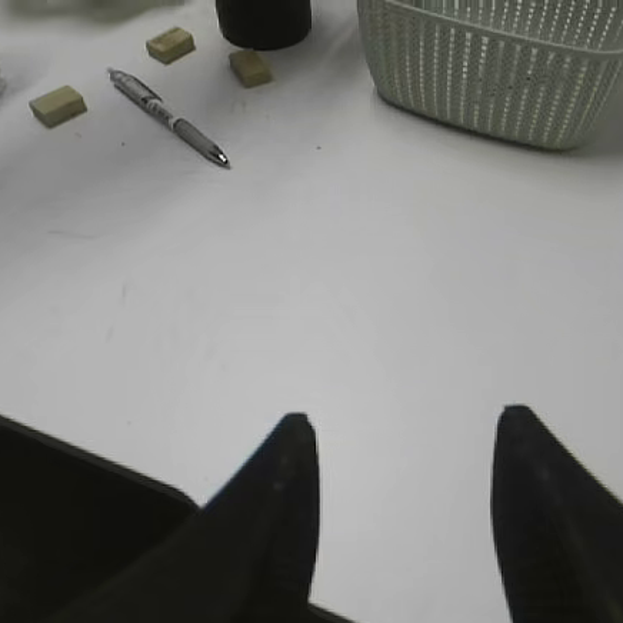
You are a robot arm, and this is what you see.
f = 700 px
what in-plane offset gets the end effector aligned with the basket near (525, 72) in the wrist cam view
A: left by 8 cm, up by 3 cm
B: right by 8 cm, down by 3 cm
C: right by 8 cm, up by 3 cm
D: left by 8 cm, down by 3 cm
C
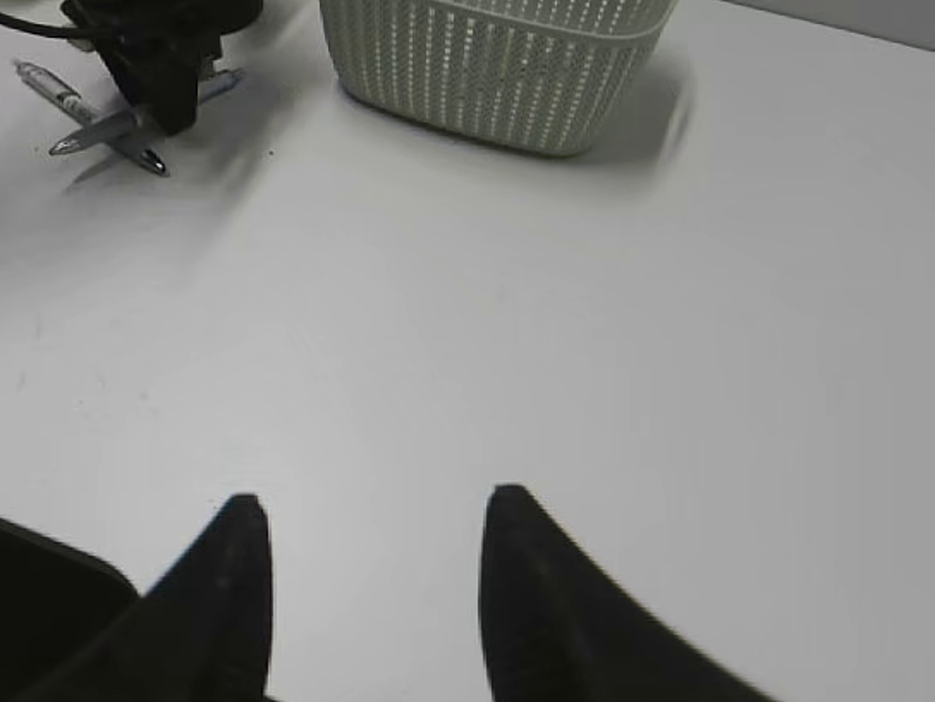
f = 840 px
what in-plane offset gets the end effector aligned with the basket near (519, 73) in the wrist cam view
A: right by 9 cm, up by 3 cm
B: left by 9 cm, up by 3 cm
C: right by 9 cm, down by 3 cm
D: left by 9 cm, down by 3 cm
A
